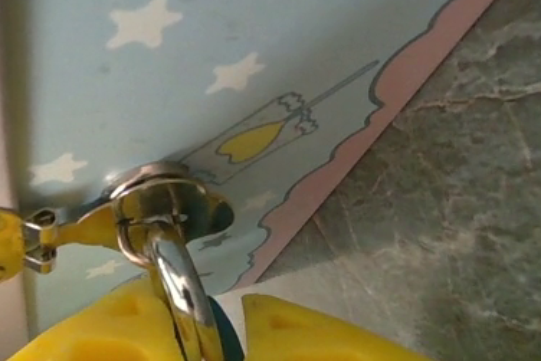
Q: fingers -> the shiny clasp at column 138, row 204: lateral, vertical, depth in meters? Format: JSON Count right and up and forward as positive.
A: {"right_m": -0.011, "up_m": 0.031, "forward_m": -0.011}
